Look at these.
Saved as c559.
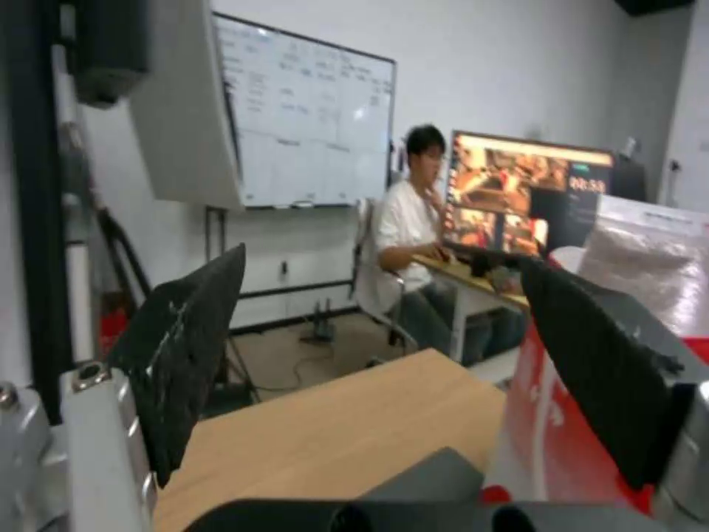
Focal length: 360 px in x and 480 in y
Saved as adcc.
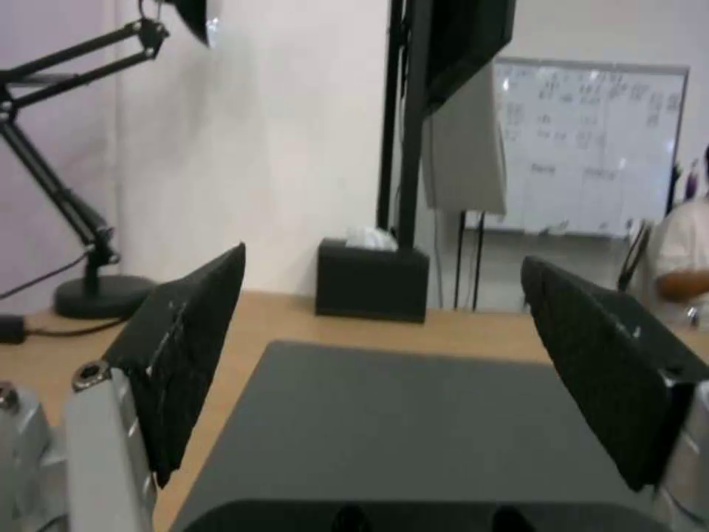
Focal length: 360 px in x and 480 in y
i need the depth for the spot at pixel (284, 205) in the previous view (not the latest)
That's 2.85 m.
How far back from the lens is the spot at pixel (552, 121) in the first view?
Somewhere near 4.82 m.
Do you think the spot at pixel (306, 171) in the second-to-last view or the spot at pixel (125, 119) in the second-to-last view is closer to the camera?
The spot at pixel (125, 119) in the second-to-last view is the nearer one.
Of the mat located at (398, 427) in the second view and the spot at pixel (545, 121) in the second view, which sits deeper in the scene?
That's the spot at pixel (545, 121) in the second view.
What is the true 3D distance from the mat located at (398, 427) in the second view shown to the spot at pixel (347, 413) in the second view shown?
0.06 m or so.
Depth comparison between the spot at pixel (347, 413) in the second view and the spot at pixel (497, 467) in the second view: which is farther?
Farther: the spot at pixel (347, 413) in the second view
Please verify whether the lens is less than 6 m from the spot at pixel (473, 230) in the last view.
yes
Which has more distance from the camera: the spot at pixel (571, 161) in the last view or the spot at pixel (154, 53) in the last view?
the spot at pixel (571, 161) in the last view
